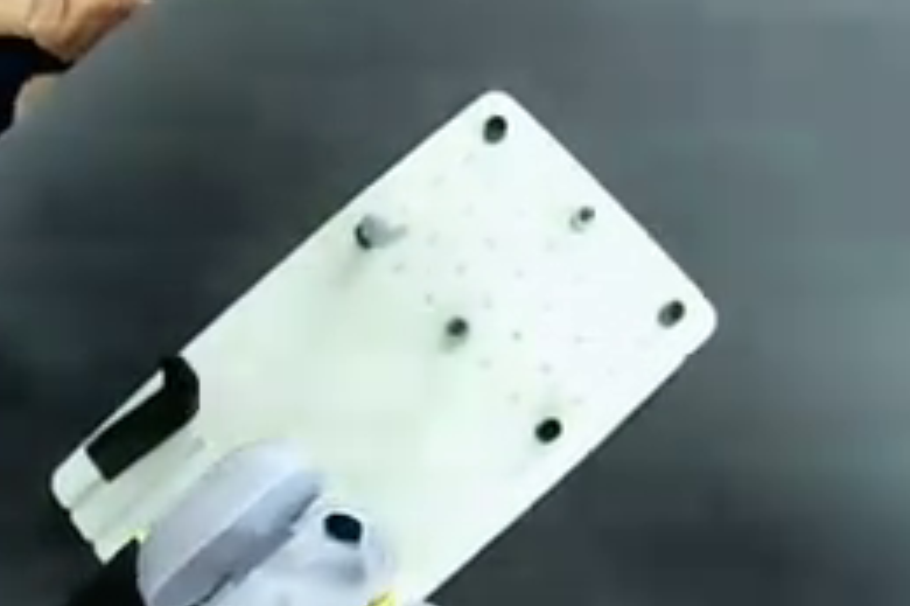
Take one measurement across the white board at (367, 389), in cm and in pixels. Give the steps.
True size: about 15.9 cm
Endpoints: (268, 278), (499, 535)
Size in the image = sqrt((499 - 268)^2 + (535 - 278)^2) = 346 px
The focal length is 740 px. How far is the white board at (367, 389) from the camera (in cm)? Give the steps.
Depth = focal length * true size / size in the image = 740 * 15.9 / 346 = 34.0 cm
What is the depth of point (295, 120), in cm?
35.7
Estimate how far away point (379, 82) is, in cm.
35.8
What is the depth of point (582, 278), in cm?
33.8
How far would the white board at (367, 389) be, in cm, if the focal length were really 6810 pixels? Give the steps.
Depth = focal length * true size / size in the image = 6810 * 15.9 / 346 = 312.9 cm
